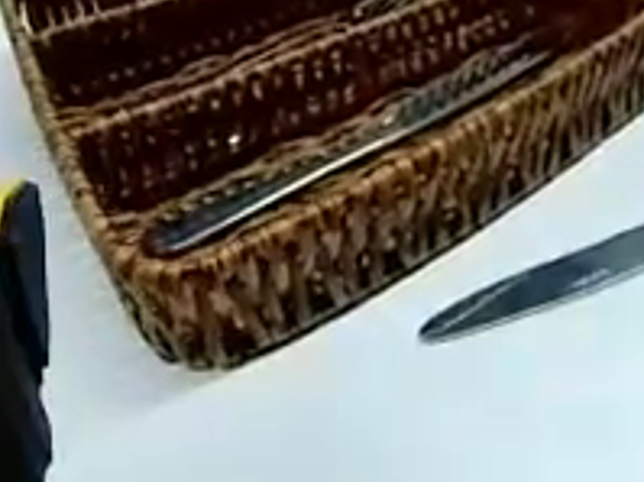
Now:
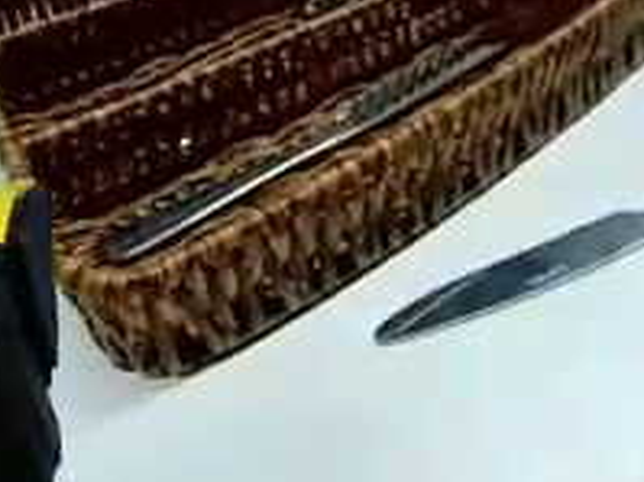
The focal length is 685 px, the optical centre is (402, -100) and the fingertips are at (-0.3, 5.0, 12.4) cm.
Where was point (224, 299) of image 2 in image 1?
[274, 292]
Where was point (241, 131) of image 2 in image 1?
[290, 130]
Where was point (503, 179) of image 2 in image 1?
[548, 183]
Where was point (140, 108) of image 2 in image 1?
[192, 104]
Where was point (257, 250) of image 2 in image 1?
[309, 245]
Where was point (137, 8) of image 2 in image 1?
[186, 6]
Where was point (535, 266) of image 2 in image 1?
[578, 269]
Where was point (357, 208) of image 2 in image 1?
[408, 206]
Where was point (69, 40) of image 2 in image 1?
[118, 36]
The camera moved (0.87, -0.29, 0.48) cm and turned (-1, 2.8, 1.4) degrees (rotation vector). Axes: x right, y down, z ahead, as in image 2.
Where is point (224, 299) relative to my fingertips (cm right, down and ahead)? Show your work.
Same point in image 1: (274, 292)
Lens distortion: too large to triangulate
Depth ≈ 17.2 cm
Right of the camera ≈ -5.2 cm
Down from the camera ≈ 11.8 cm
Offset = (right, down, depth) - fingertips = (-5.2, 11.8, 17.2) - (-0.3, 5.0, 12.4) = (-4.9, 6.8, 4.8) cm
Between the fingers? no
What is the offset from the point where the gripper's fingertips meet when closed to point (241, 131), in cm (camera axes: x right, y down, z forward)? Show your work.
Same point in image 1: (290, 130)
Lens distortion: too large to triangulate
Depth ≈ 26.9 cm
Right of the camera ≈ -6.7 cm
Down from the camera ≈ 9.6 cm
Offset = (right, down, depth) - fingertips = (-6.7, 9.6, 26.9) - (-0.3, 5.0, 12.4) = (-6.4, 4.6, 14.5) cm
Between the fingers? no
